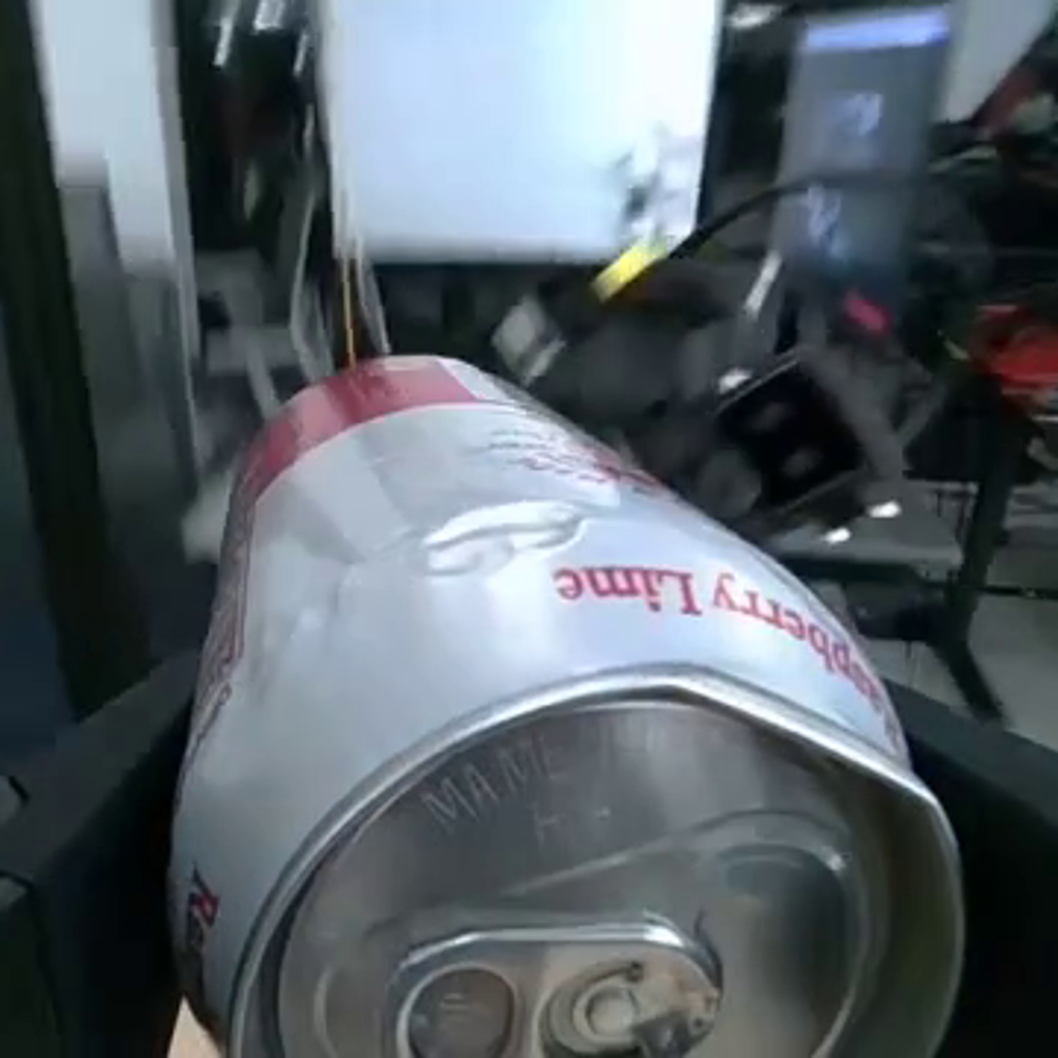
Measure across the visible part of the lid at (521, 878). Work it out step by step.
True size ≈ 4.6 cm
Endpoints: (312, 878), (880, 878)
Size in pixels = 880 − 312 = 568 px
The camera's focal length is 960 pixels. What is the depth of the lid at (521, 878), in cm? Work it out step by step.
Depth = focal length × true size / size in pixels = 960 × 4.6 / 568 = 7.8 cm
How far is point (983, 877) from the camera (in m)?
0.074
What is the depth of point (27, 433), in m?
0.579
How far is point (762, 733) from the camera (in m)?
0.074
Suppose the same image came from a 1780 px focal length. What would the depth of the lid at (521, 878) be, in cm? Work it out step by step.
Depth = focal length × true size / size in pixels = 1780 × 4.6 / 568 = 14.4 cm
